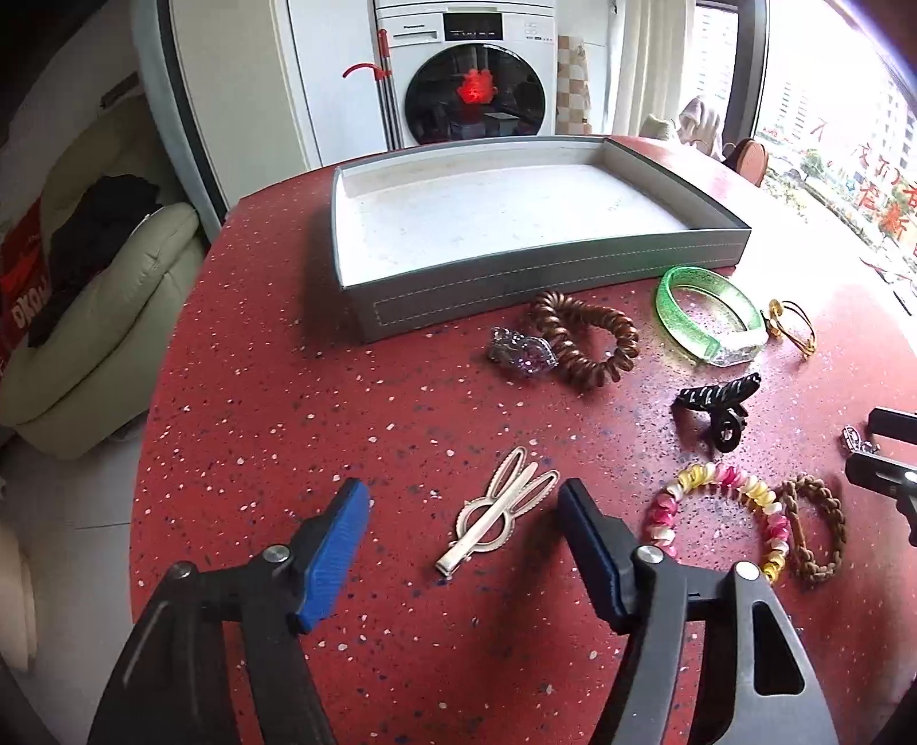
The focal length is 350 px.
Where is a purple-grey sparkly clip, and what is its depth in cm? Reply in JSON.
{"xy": [523, 350], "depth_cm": 15.0}
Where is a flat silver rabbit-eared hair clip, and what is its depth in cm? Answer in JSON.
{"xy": [500, 508], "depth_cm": 12.2}
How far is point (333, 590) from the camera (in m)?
0.079
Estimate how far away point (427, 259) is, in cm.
21.0
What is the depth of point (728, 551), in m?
0.102
